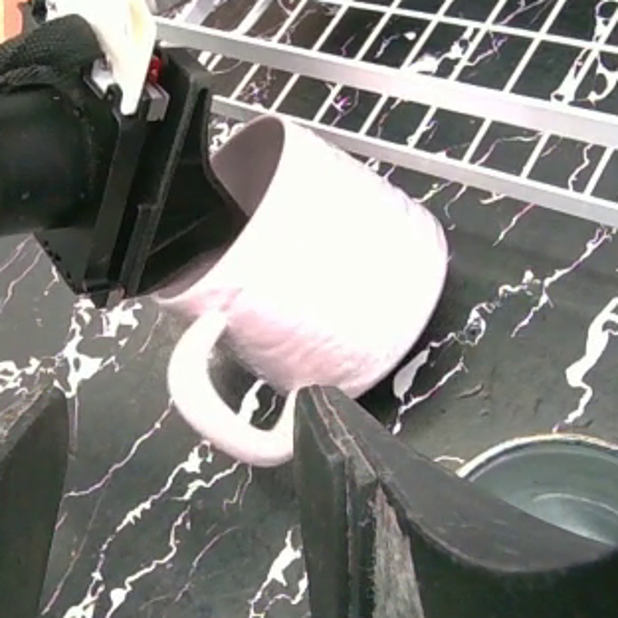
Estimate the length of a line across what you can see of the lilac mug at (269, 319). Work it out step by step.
Actual span ≈ 12.5 cm
Endpoints: (198, 431), (365, 169)
Apparent span = √((365 − 198)² + (431 − 169)²) = 311 px
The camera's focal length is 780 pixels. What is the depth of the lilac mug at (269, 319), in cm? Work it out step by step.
Depth = focal length × actual span / apparent span = 780 × 12.5 / 311 = 31.4 cm
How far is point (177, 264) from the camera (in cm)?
32.2
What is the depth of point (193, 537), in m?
0.355
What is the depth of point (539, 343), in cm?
33.9
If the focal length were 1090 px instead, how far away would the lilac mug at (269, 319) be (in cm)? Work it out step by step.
Depth = focal length × actual span / apparent span = 1090 × 12.5 / 311 = 43.8 cm
